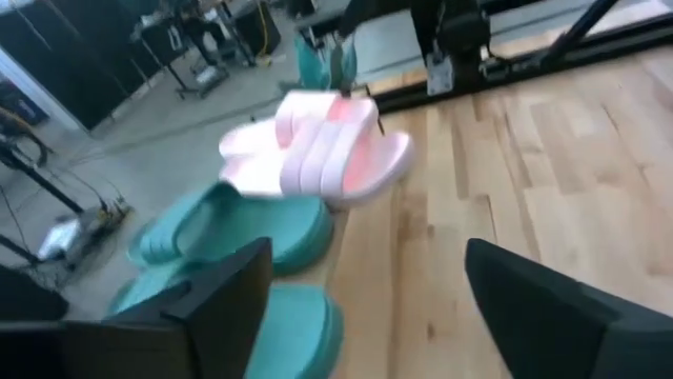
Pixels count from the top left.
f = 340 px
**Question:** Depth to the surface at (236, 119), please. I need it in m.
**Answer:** Roughly 3.243m.

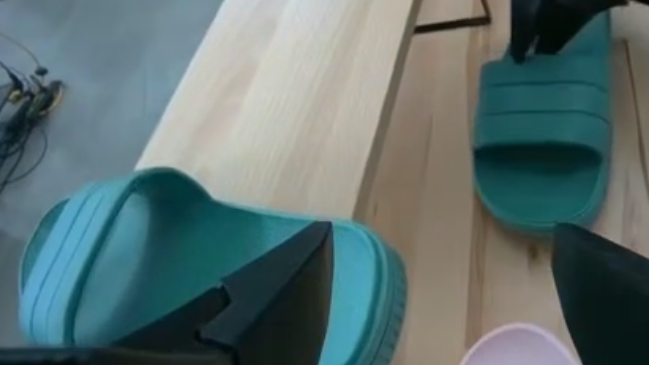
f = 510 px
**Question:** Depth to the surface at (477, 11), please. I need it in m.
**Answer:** Roughly 0.512m.

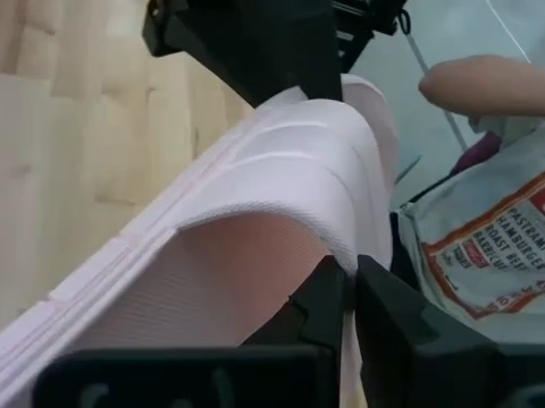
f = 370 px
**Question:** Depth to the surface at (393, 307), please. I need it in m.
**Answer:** Roughly 0.069m.

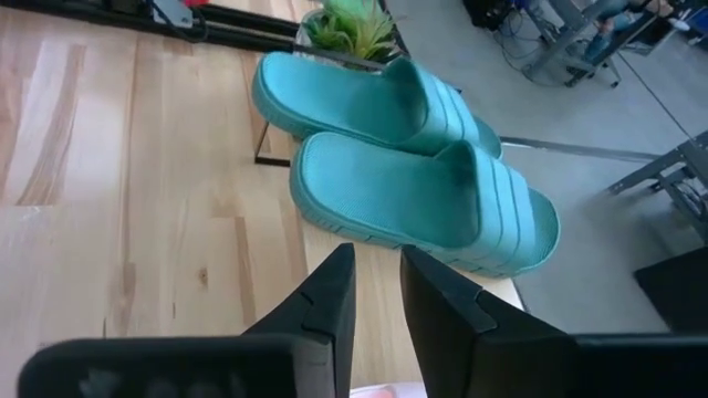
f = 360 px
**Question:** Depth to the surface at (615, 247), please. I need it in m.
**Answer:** Roughly 2.181m.

